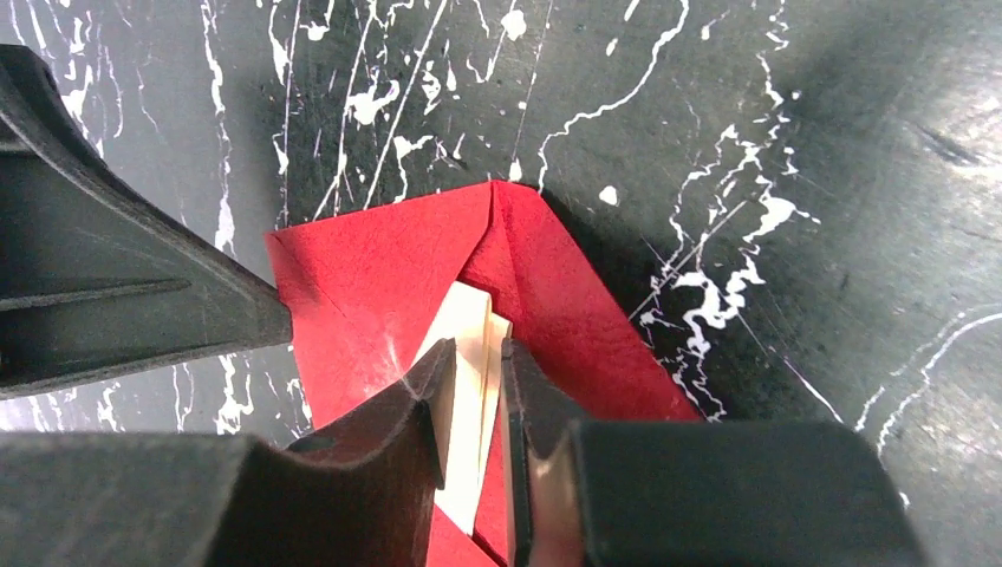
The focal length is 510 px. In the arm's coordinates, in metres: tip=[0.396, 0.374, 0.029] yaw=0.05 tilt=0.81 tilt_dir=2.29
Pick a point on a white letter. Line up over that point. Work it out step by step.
White letter: at (467, 313)
Going straight down, the gripper lands at: (483, 344)
Gap right in the picture ≈ -0.007 m
Gap up in the picture ≈ 0.008 m
Picture right, in the arm's axes = (cos(yaw), sin(yaw)) = (cos(0.05), sin(0.05)) = (0.999, 0.050)
Picture up, in the arm's axes = (-sin(yaw), cos(yaw)) = (-0.050, 0.999)
Move = gap right × picture right + gap up × picture up = -0.007 × (0.999, 0.050) + 0.008 × (-0.050, 0.999) = (-0.007, 0.008) m
New position = tip + move = (0.396, 0.374) + (-0.007, 0.008) = (0.389, 0.382) m
Distance to move = √((-0.007)² + 0.008²) = 0.011 m
Lined up before moving (within 0.02 m)? 0.011 < 0.02, so yes
